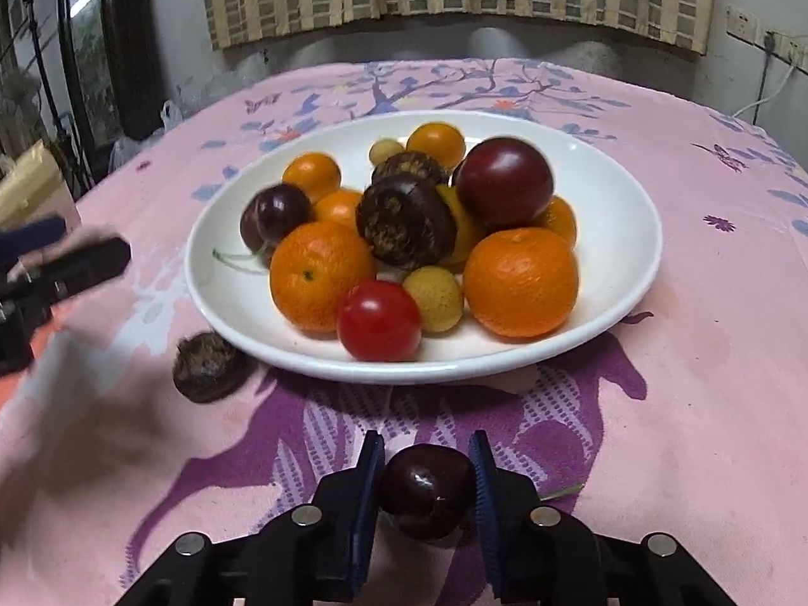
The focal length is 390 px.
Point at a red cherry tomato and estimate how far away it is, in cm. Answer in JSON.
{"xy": [380, 320], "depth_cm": 12.6}
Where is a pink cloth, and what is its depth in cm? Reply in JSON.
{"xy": [750, 420], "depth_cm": 12.6}
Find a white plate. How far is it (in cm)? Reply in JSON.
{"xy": [616, 216], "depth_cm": 19.1}
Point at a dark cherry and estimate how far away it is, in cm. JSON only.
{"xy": [426, 488], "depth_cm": 9.9}
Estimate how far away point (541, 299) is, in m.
0.13
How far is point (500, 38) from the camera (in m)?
0.77
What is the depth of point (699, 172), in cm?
27.5
